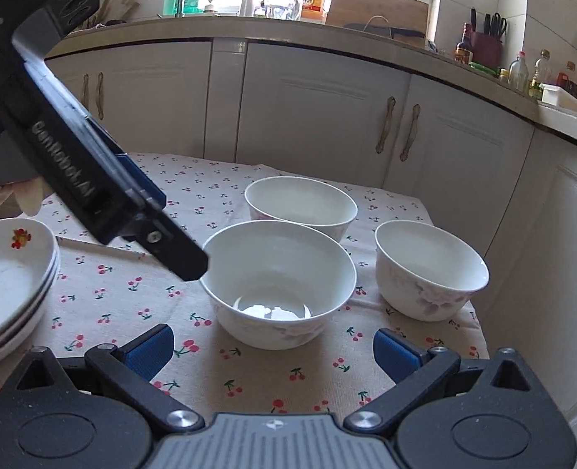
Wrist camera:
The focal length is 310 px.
Q: For this image, determine the depth of the point at (x=365, y=223).
[A] 74.3 cm [B] 39.2 cm
A: [B]
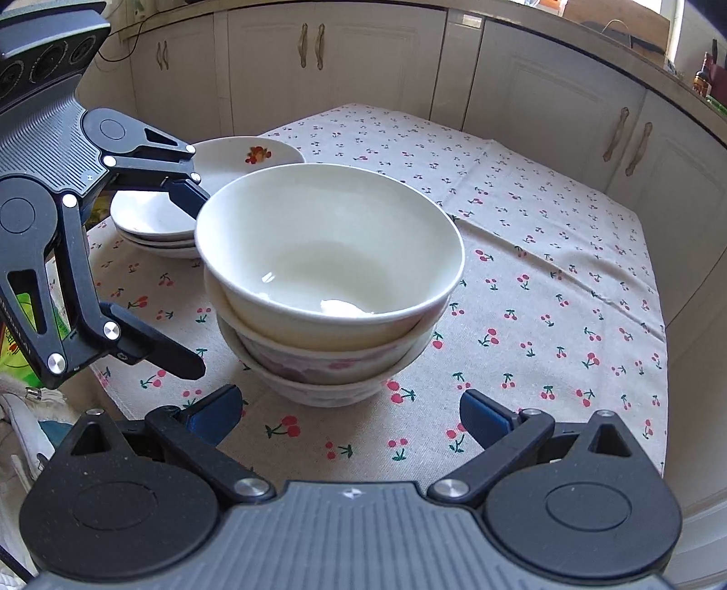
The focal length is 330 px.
Q: For this image, determine the depth of the point at (x=189, y=270).
[A] 45.5 cm [B] 12.6 cm [C] 6.6 cm [D] 23.9 cm
A: [D]
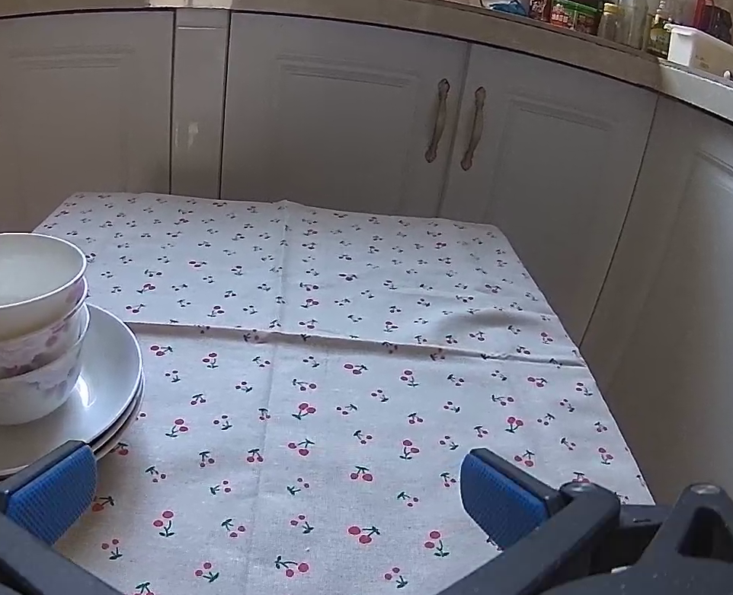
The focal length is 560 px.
Q: For this image, determine the depth of the point at (x=468, y=342).
[A] 47.6 cm [B] 97.3 cm [C] 23.3 cm
A: [A]
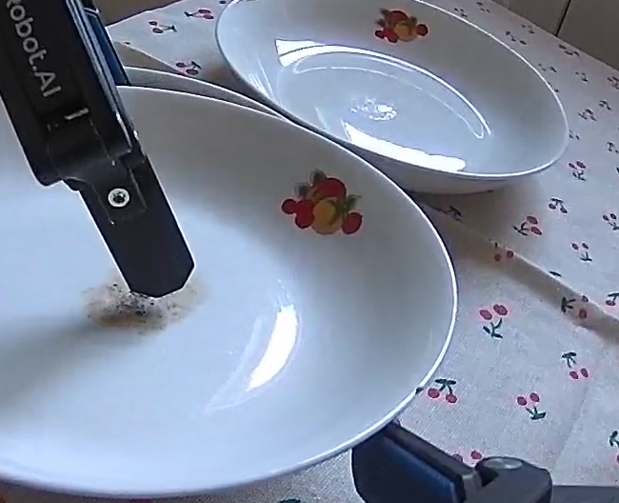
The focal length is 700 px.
Q: For this image, determine the depth of the point at (x=324, y=474).
[A] 19.8 cm [B] 3.0 cm [C] 5.6 cm [D] 10.5 cm
A: [A]
